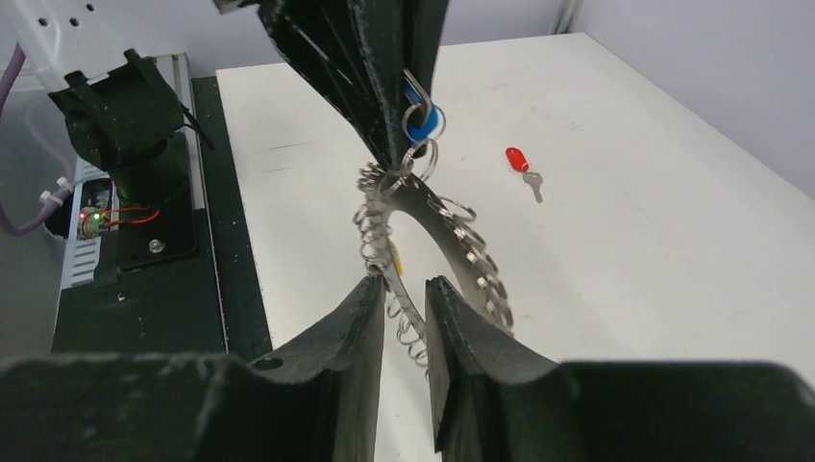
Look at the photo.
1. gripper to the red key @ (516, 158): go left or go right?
Right
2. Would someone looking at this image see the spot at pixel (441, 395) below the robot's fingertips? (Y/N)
Y
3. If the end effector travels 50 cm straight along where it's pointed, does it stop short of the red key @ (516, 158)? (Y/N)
N
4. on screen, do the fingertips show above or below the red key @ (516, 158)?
Below
